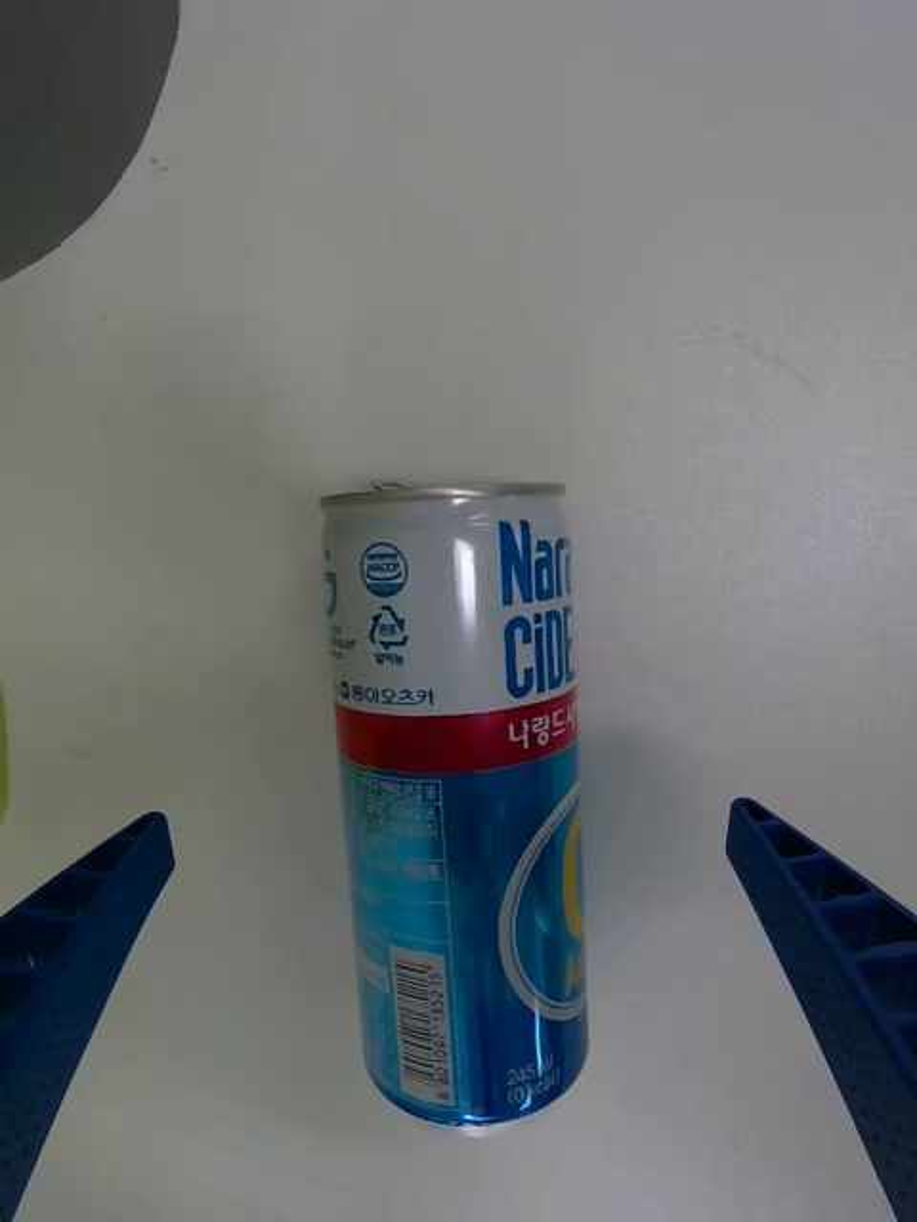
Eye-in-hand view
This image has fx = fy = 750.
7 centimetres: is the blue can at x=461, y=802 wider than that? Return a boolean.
False
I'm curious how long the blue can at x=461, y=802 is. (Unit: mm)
The real-world length of the blue can at x=461, y=802 comes to approximately 128 millimetres.
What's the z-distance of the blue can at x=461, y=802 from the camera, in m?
Looking through the camera, the blue can at x=461, y=802 is about 0.141 metres away.
